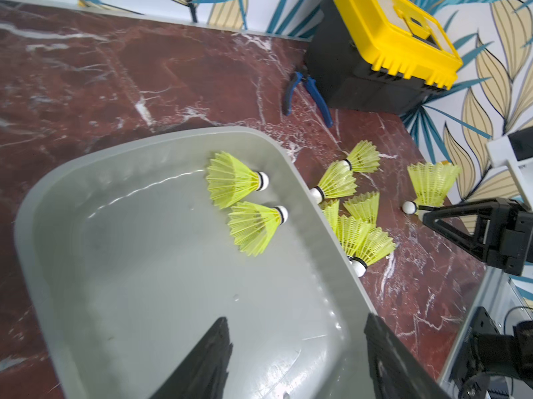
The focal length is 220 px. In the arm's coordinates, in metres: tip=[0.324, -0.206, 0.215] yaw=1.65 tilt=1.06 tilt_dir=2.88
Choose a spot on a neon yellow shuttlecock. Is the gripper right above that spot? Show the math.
Neon yellow shuttlecock: at (361, 206)
Where the gripper would land: (207, 328)
Offset right in the picture ≈ 0.215 m
Offset up in the picture ≈ 0.172 m
Picture right, in the arm's axes = (cos(yaw), sin(yaw)) = (cos(1.65), sin(1.65)) = (-0.079, 0.997)
Picture up, in the arm's axes = (-sin(yaw), cos(yaw)) = (-0.997, -0.079)
Move = offset right · picture right + offset up · picture up = 0.215 · (-0.079, 0.997) + 0.172 · (-0.997, -0.079) = (-0.188, 0.201) m
New position = tip + move = (0.324, -0.206) + (-0.188, 0.201) = (0.136, -0.005) m
Distance to move = √((-0.188)² + 0.201²) = 0.275 m
Lined up (within 0.02 m)? 0.275 ≥ 0.02, so no
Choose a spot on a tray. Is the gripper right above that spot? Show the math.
Tray: at (135, 266)
Where the gripper would land: (207, 328)
Offset right in the picture ≈ -0.081 m
Offset up in the picture ≈ 0.053 m
Picture right, in the arm's axes = (cos(yaw), sin(yaw)) = (cos(1.65), sin(1.65)) = (-0.079, 0.997)
Picture up, in the arm's axes = (-sin(yaw), cos(yaw)) = (-0.997, -0.079)
Move = offset right · picture right + offset up · picture up = -0.081 · (-0.079, 0.997) + 0.053 · (-0.997, -0.079) = (-0.046, -0.085) m
New position = tip + move = (0.324, -0.206) + (-0.046, -0.085) = (0.278, -0.291) m
Distance to move = √((-0.046)² + (-0.085)²) = 0.097 m
Lined up (within 0.02 m)? 0.097 ≥ 0.02, so no
